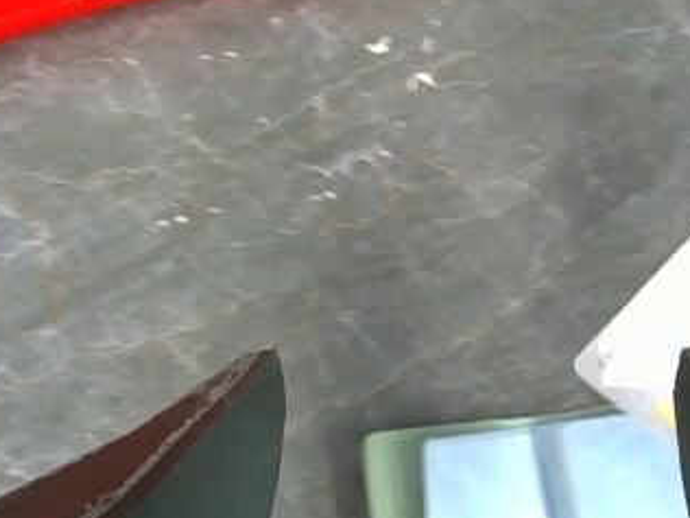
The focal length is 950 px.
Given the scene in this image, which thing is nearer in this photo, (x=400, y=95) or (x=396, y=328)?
(x=396, y=328)

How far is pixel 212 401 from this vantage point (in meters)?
0.122

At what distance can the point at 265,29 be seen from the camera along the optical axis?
0.422m

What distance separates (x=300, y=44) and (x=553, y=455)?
206 mm

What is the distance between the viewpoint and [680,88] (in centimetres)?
44.4

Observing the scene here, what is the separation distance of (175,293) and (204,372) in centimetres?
3.3

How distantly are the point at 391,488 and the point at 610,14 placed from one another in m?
0.255

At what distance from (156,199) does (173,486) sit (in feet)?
0.990

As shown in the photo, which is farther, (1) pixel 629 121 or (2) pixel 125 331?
(1) pixel 629 121

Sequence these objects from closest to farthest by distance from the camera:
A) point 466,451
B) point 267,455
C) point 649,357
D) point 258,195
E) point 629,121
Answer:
1. point 267,455
2. point 649,357
3. point 466,451
4. point 258,195
5. point 629,121

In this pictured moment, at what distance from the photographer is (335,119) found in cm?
41.3

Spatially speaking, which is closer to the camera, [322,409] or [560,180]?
[322,409]

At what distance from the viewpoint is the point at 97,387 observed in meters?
0.367

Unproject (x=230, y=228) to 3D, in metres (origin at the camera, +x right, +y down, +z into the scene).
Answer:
(-0.044, -0.012, 0.392)

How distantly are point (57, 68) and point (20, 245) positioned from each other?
0.249 ft

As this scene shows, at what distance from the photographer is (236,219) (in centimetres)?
39.3

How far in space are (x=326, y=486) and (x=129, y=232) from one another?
125 millimetres

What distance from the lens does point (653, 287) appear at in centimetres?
21.0

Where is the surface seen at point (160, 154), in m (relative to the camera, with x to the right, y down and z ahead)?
(-0.072, -0.042, 0.398)

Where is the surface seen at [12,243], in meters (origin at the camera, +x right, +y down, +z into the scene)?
(-0.123, -0.006, 0.379)

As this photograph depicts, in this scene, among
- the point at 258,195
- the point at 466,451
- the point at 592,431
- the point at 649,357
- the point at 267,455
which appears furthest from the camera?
the point at 258,195

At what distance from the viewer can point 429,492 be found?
333 mm

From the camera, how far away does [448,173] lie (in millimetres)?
413
